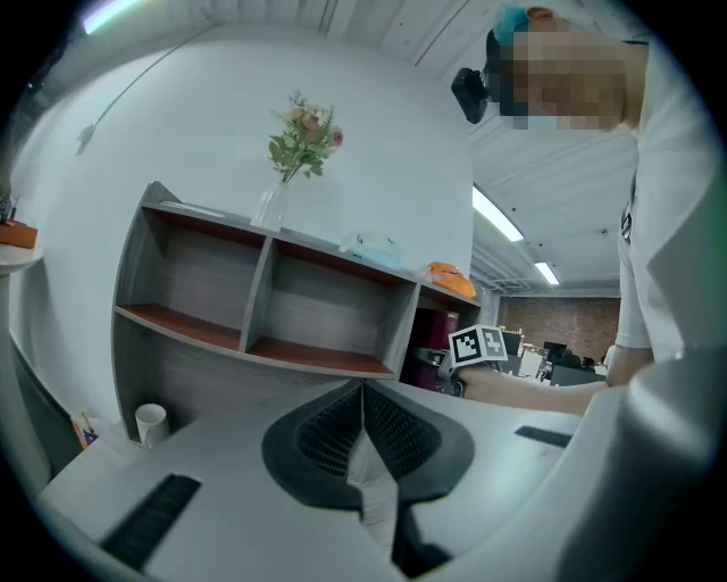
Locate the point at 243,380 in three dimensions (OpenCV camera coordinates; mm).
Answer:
(-306, 224, 351)

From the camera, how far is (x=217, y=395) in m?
0.321

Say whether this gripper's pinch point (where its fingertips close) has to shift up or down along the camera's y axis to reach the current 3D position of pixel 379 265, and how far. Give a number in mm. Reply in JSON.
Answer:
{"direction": "up", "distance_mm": 106}

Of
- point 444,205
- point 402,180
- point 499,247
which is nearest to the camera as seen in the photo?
point 402,180

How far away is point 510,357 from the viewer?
178.9cm

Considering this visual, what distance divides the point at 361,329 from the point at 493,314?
563.8 cm

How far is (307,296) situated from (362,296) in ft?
0.481

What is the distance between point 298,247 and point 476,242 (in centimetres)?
365.3

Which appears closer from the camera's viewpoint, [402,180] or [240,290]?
[240,290]

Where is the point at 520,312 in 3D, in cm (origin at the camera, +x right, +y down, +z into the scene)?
(438.7, 58.2, 383.9)

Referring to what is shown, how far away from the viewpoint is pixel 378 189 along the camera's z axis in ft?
1.627

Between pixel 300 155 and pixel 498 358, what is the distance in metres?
0.551

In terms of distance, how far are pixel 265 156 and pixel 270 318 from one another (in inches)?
17.96

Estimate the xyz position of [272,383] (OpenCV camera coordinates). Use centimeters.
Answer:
(-23.9, 23.7, 37.8)

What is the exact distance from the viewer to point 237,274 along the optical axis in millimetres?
349

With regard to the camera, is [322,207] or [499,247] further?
[499,247]

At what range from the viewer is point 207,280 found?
12.65 inches

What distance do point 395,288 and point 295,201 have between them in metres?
0.353

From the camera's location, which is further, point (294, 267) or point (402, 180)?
point (402, 180)

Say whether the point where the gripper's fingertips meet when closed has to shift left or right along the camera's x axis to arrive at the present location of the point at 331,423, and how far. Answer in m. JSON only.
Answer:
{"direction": "left", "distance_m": 0.025}

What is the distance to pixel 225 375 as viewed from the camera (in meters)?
0.332

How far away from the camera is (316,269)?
0.420 metres

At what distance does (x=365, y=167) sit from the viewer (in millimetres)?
482

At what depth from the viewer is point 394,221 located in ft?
1.679

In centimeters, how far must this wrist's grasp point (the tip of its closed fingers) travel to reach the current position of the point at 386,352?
32.0

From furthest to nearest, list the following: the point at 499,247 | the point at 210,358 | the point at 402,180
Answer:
the point at 499,247
the point at 402,180
the point at 210,358

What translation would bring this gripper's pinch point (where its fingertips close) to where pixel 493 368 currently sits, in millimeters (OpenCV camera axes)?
(225, 87, 143)
